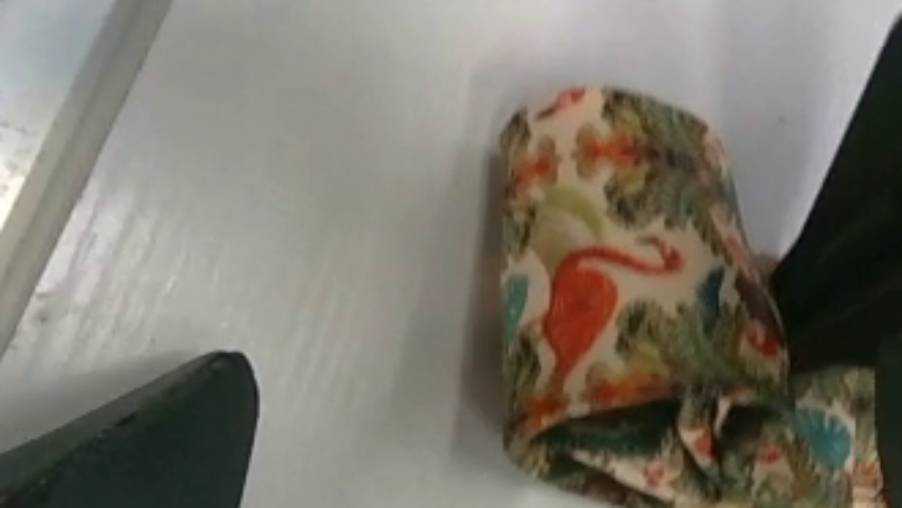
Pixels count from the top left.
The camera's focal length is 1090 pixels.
1. I need to center on the fabric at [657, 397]. Shift left or right?
Right.
